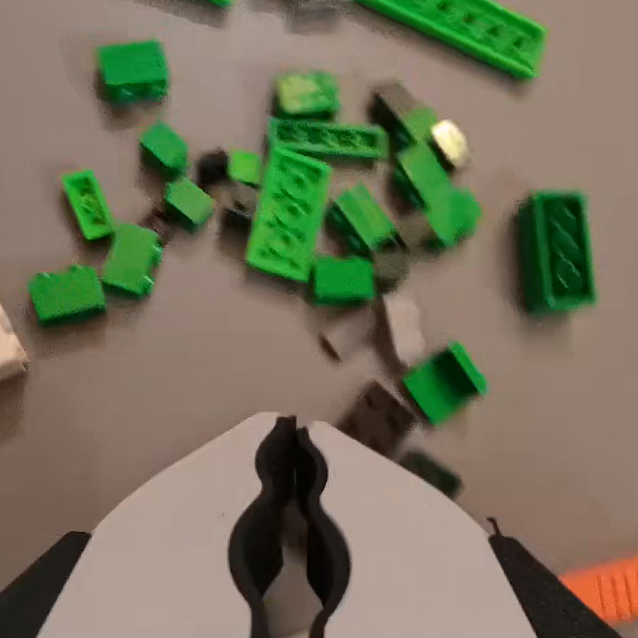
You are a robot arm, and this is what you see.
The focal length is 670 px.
- How much distance separates the camera from pixel <64, 192>?
(1) 177 millimeters
(2) 252 millimeters
(3) 125 millimeters
(4) 357 millimeters
- (1) 177 millimeters
- From this vantage point, how far off is pixel <257, 115>?
(1) 198 millimeters
(2) 284 millimeters
- (1) 198 millimeters
- Camera-wise, pixel <404, 619> or pixel <222, 91>, which is closer?
(1) pixel <404, 619>
(2) pixel <222, 91>
- (1) pixel <404, 619>
- Is the separation between pixel <175, 294> and the camera under 100 millimeters?
(1) No
(2) Yes
- (1) No
- Is it pixel <108, 263> or pixel <309, 100> that's farther from the camera?
(1) pixel <108, 263>
(2) pixel <309, 100>
- (2) pixel <309, 100>
